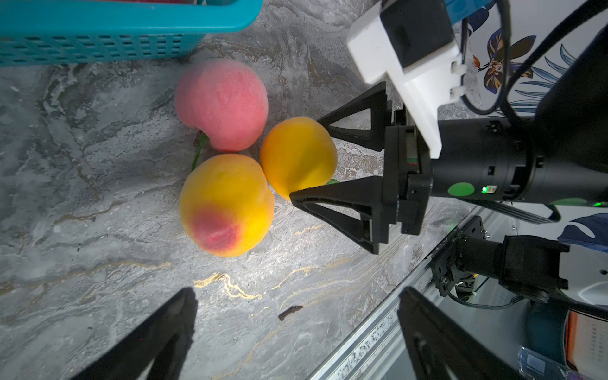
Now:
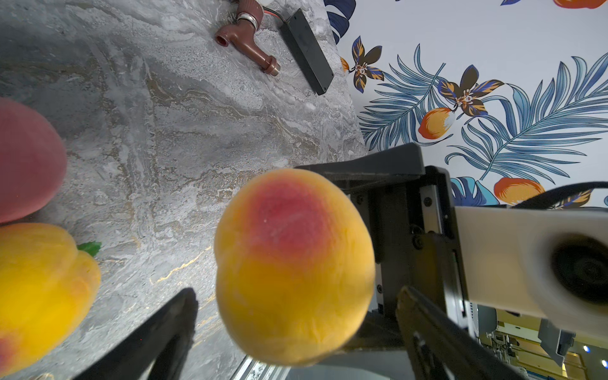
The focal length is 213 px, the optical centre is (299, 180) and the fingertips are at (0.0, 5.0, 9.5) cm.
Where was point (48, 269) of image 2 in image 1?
[260, 187]
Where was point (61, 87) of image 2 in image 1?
[259, 65]
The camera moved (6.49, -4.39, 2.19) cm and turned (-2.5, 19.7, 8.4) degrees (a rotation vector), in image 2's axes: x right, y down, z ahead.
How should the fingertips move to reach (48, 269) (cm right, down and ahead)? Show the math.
In image 1: (260, 187)
Lens distortion: small
Without the rotation = (260, 187) rotated by (2.5, -19.7, -8.4) degrees = (177, 190)
Parallax in x = 177 - 48 = 129 px
Pixels from centre = 177 - 299 = -122 px
Depth = (focal length * move right - pixels from centre * move ahead) / parallax = (213 * 6.49 - (-122) * 2.19) / 129 = (1382.37 - (-267.18)) / 129 = 1649.55 / 129 = 12.8 cm
Right of the camera ≈ -15.1 cm
Down from the camera ≈ 5.1 cm
From the fingertips = (right, down, depth) - fingertips = (-15.1, 5.1, 12.8) - (0.0, 5.0, 9.5) = (-15.1, 0.1, 3.3) cm
Between the fingers? no
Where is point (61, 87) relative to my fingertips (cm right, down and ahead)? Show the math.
In image 1: (259, 65)
Lens distortion: small
Without the rotation = (259, 65) rotated by (2.5, -19.7, -8.4) degrees = (150, 48)
Parallax in x = 150 - 61 = 89 px
Pixels from centre = 150 - 299 = -149 px
Depth = (focal length * move right - pixels from centre * move ahead) / parallax = (213 * 6.49 - (-149) * 2.19) / 89 = (1382.37 - (-326.31)) / 89 = 1708.68 / 89 = 19.2 cm
Right of the camera ≈ -21.5 cm
Down from the camera ≈ -7.8 cm
From the fingertips = (right, down, depth) - fingertips = (-21.5, -7.8, 19.2) - (0.0, 5.0, 9.5) = (-21.5, -12.8, 9.7) cm
Between the fingers? no
